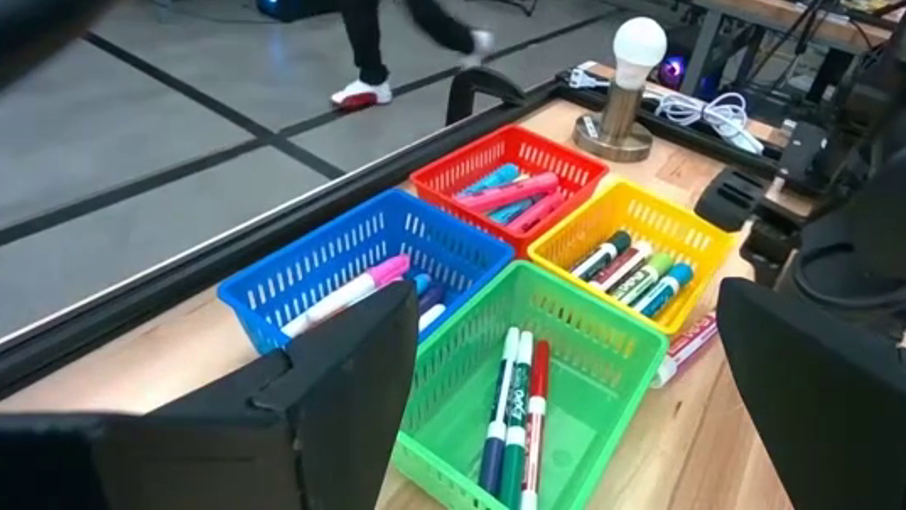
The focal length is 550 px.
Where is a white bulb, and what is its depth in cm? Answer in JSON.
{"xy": [640, 44], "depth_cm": 60.3}
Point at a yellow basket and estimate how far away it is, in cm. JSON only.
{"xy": [625, 208], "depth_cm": 49.7}
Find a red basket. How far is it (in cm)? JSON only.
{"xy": [512, 146], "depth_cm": 54.9}
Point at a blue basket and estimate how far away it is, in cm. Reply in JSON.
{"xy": [395, 223], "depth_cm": 42.0}
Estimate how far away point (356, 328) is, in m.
0.08
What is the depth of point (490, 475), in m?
0.29
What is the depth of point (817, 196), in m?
0.63
